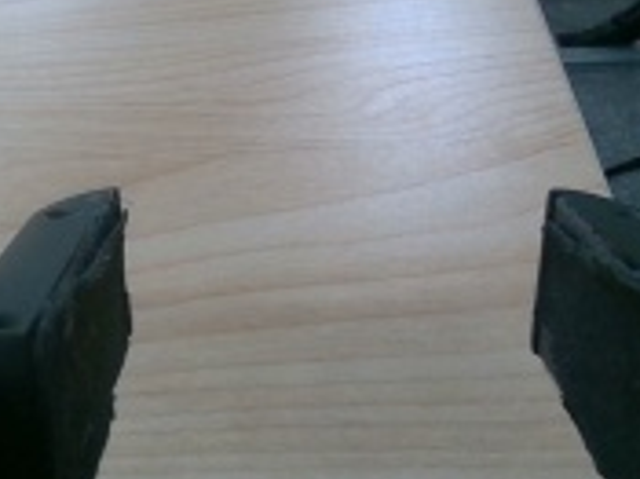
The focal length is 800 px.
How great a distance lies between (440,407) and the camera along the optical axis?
0.481 ft

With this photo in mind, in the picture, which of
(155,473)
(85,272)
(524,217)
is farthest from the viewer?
(524,217)

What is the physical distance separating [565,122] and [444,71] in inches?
1.42

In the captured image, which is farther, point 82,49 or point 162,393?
point 82,49

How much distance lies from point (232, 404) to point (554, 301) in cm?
7.2

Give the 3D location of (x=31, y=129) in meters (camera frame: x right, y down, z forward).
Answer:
(-0.078, -0.030, 0.208)

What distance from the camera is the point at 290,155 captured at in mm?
197

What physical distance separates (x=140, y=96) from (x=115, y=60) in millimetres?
22

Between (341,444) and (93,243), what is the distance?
0.073 metres

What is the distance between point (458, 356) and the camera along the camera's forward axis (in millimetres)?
154

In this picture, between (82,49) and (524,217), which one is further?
(82,49)

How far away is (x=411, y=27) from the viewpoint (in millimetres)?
233

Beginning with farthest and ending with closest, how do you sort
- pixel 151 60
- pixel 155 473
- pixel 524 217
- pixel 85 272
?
pixel 151 60, pixel 524 217, pixel 155 473, pixel 85 272

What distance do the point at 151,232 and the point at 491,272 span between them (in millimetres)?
75

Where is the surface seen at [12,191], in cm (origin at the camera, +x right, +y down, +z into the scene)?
(-7.6, -1.2, 19.2)

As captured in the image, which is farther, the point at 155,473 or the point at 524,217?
the point at 524,217

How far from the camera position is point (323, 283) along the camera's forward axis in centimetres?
16.8

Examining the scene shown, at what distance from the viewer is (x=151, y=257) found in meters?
0.175

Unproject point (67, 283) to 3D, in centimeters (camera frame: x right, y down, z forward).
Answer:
(-2.5, 0.4, 7.7)

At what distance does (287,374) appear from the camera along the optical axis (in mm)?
153

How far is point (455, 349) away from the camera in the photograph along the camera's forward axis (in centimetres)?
15.5

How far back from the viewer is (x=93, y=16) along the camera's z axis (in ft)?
0.814
